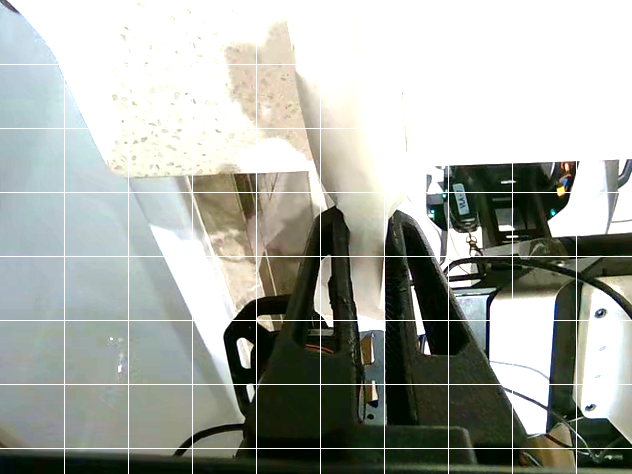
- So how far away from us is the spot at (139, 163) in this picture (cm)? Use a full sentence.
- The camera sees the spot at (139, 163) at a depth of 26.8 centimeters.
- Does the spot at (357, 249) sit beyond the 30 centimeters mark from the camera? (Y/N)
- N
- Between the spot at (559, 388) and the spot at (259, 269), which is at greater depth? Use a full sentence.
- Of the spot at (559, 388) and the spot at (259, 269), the more remote from the camera is the spot at (259, 269).
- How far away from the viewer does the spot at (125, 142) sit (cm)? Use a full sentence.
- The scene depth at the spot at (125, 142) is 25.8 centimeters.
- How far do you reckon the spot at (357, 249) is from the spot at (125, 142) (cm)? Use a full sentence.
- A straight line from the spot at (357, 249) to the spot at (125, 142) would be 18.6 centimeters long.
